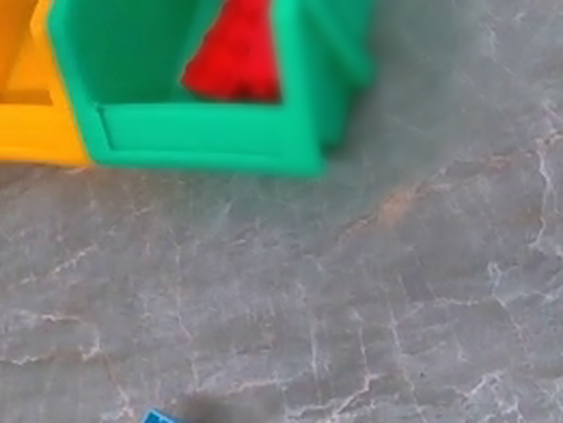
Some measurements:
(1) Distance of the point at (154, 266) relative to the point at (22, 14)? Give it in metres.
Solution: 0.195
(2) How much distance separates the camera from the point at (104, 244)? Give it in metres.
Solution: 0.418
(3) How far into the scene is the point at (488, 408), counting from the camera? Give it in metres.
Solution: 0.298
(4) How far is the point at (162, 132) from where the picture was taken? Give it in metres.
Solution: 0.370
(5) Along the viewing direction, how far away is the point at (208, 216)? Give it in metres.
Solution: 0.394
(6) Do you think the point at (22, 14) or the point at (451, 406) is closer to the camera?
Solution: point at (451, 406)
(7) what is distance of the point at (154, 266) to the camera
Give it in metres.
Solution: 0.398
